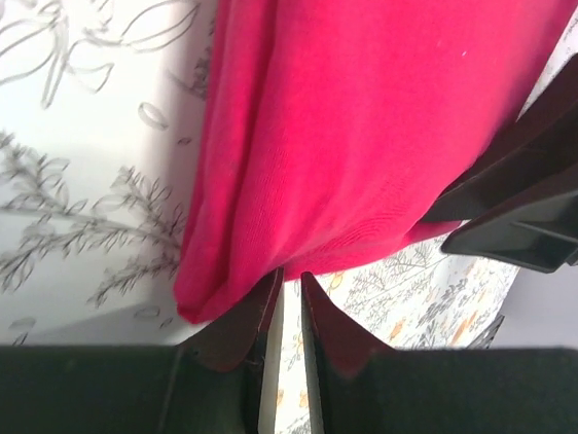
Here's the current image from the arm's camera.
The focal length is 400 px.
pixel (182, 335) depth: 14cm
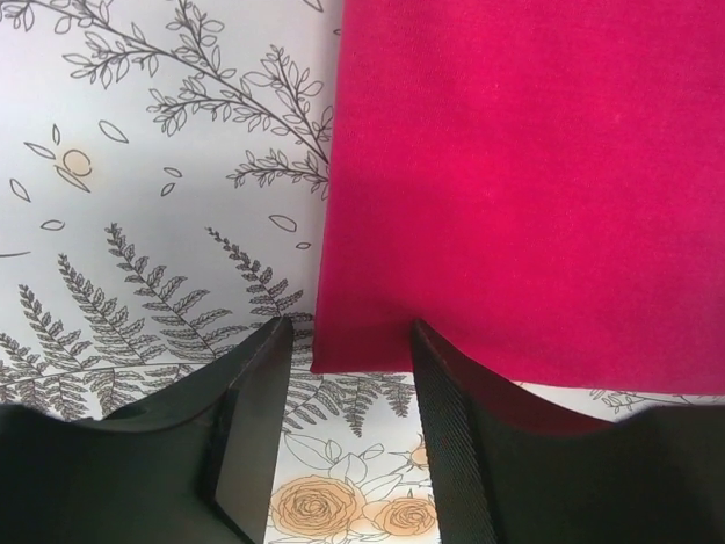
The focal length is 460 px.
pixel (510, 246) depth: 13cm
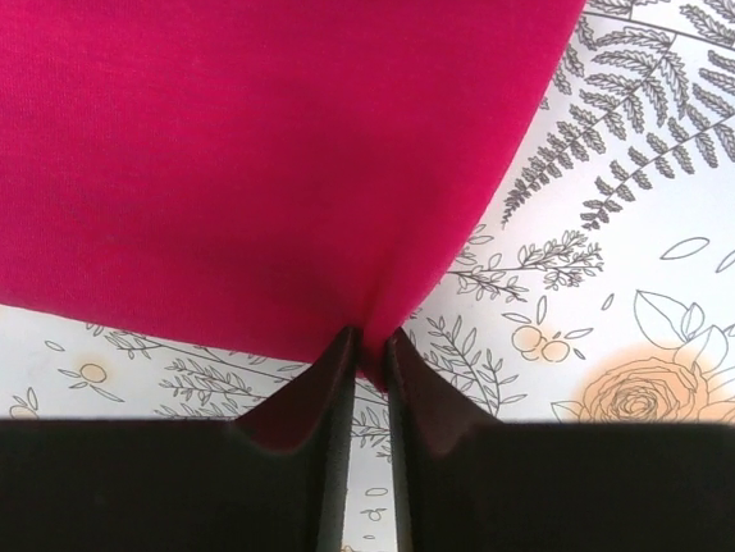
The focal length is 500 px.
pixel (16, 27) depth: 11cm
